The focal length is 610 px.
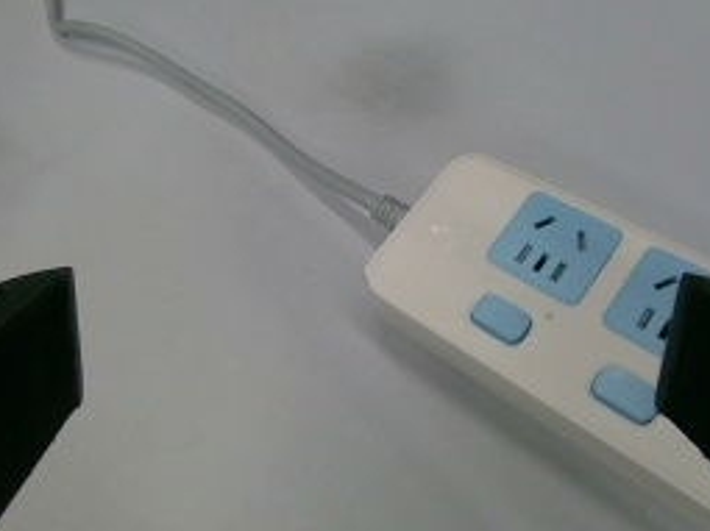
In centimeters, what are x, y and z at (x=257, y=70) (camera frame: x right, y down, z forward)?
(-5.2, -10.4, 31.5)

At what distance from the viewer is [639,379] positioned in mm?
186

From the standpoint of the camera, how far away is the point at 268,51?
320 millimetres

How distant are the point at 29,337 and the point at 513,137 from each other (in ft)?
0.756

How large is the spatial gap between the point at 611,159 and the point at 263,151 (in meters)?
0.153

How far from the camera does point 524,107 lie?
27.3 cm

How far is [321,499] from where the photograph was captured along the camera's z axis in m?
0.213

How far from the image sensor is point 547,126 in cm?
26.6

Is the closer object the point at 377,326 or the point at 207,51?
the point at 377,326

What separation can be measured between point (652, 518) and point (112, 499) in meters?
0.185

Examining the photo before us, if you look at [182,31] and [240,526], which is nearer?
[240,526]

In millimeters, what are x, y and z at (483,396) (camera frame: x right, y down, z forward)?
(45, 46, 219)

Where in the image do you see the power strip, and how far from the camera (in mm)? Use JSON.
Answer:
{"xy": [552, 284], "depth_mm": 205}

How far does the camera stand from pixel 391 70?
297mm

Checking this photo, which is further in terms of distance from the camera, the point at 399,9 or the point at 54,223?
the point at 399,9

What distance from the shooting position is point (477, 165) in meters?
0.230

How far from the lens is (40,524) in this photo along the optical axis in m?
0.226

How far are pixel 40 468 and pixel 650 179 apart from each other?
269 mm
